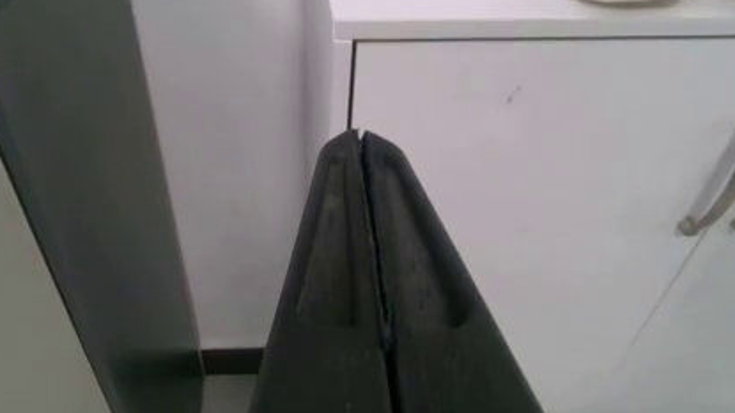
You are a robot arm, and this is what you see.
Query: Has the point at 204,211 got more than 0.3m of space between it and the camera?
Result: yes
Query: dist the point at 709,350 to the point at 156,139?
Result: My estimate is 0.420m.
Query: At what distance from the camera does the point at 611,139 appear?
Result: Roughly 0.232m.
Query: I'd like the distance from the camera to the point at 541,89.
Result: Roughly 0.209m from the viewpoint.
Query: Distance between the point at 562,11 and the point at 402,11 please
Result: 0.053m
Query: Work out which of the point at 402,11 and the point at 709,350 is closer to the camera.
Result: Going with the point at 402,11.
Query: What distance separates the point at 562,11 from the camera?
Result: Maybe 0.193m.
